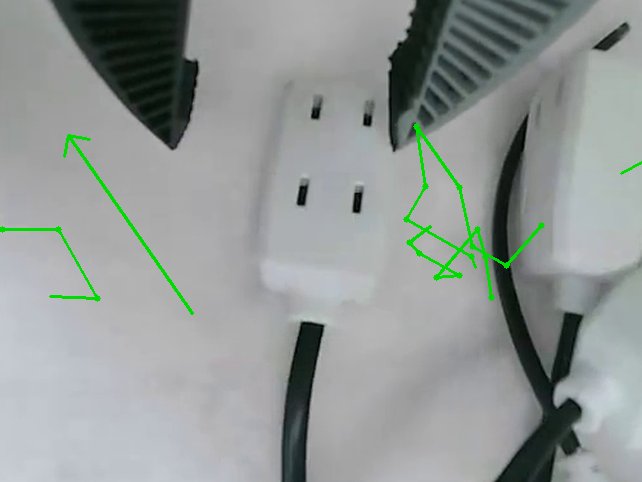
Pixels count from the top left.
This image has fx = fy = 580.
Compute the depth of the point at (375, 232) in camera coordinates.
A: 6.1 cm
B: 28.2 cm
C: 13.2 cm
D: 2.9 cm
C: 13.2 cm
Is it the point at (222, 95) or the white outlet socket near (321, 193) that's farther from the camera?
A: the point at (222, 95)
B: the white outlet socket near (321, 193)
A: the point at (222, 95)
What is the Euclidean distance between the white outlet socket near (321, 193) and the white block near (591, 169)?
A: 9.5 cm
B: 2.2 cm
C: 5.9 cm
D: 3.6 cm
C: 5.9 cm
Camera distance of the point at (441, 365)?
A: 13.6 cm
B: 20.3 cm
A: 13.6 cm
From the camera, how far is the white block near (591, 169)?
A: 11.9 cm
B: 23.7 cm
A: 11.9 cm
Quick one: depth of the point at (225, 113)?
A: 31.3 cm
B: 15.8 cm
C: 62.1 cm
B: 15.8 cm
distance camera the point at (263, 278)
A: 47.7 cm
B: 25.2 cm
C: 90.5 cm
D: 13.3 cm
D: 13.3 cm
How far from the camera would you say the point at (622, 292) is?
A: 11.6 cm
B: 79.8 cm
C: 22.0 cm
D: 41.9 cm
A: 11.6 cm
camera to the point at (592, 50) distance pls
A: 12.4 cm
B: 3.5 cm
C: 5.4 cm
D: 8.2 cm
A: 12.4 cm
